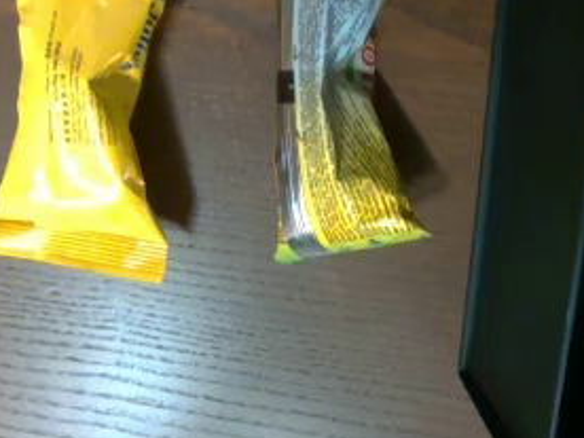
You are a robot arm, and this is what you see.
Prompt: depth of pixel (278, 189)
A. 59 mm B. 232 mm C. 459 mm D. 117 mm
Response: B.

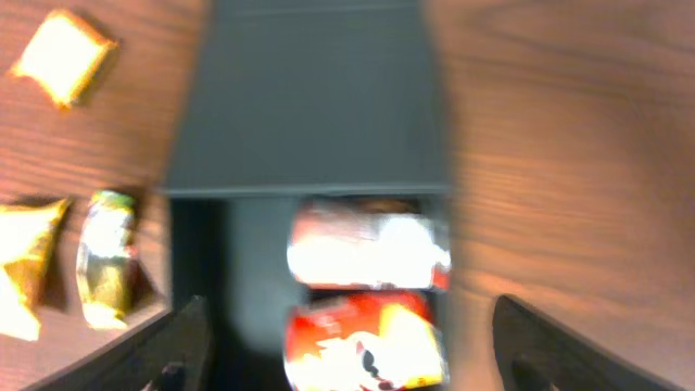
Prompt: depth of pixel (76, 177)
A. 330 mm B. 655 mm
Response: A.

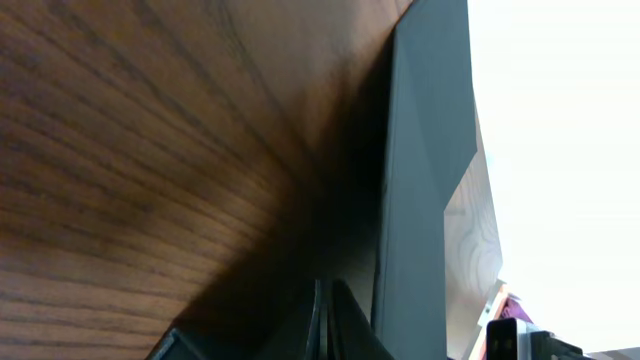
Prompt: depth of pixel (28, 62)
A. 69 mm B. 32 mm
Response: A.

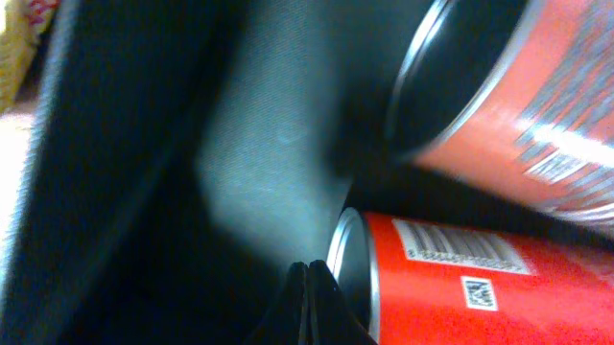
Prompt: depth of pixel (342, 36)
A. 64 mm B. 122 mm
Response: B.

